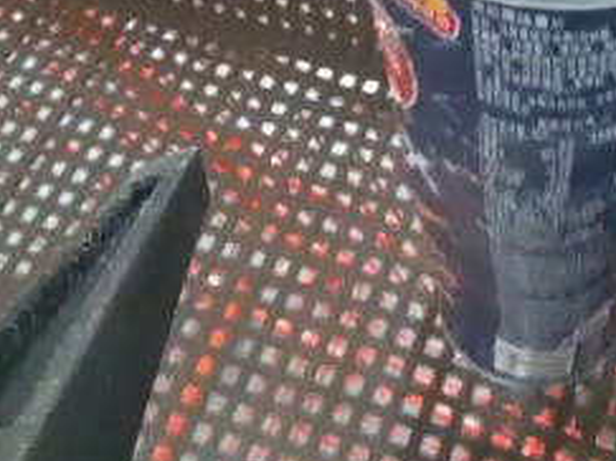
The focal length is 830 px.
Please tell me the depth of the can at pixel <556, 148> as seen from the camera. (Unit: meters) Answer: 0.147
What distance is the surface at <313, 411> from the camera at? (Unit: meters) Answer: 0.299
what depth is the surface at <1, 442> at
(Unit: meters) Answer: 0.084
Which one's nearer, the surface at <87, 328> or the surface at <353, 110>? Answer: surface at <87, 328>
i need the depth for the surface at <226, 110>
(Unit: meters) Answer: 0.357
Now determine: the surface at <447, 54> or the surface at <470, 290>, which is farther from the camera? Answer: surface at <470, 290>
